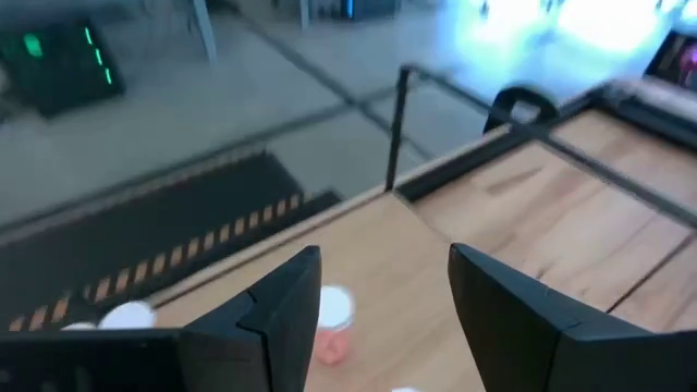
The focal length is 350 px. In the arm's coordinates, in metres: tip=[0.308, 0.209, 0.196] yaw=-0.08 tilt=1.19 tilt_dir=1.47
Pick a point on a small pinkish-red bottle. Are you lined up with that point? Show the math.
Small pinkish-red bottle: pixel (332, 339)
Going straight down, the gripper lands: below the image
Gap right in the image: about -0.017 m
Gap up in the image: about 0.034 m
Image right, in the arm's axes = (cos(yaw), sin(yaw)) = (cos(-0.08), sin(-0.08)) = (0.997, -0.080)
Image up, in the arm's axes = (-sin(yaw), cos(yaw)) = (0.080, 0.997)
Move = gap right * image right + gap up * image up = -0.017 * (0.997, -0.080) + 0.034 * (0.080, 0.997) = (-0.014, 0.035) m
Target = tip + move = (0.308, 0.209) + (-0.014, 0.035) = (0.294, 0.244) m
Distance to move = sqrt((-0.014)^2 + 0.035^2) = 0.038 m
Lined up (within 0.02 m)? 0.038 >= 0.02, so no
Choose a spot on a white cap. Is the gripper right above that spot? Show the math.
White cap: pixel (334, 295)
Going straight down, the gripper lands: below the image
Gap right in the image: about -0.016 m
Gap up in the image: about 0.050 m
Image right, in the arm's axes = (cos(yaw), sin(yaw)) = (cos(-0.08), sin(-0.08)) = (0.997, -0.080)
Image up, in the arm's axes = (-sin(yaw), cos(yaw)) = (0.080, 0.997)
Move = gap right * image right + gap up * image up = -0.016 * (0.997, -0.080) + 0.050 * (0.080, 0.997) = (-0.012, 0.051) m
Target = tip + move = (0.308, 0.209) + (-0.012, 0.051) = (0.296, 0.260) m
Distance to move = sqrt((-0.012)^2 + 0.051^2) = 0.052 m
Lined up (within 0.02 m)? 0.052 >= 0.02, so no
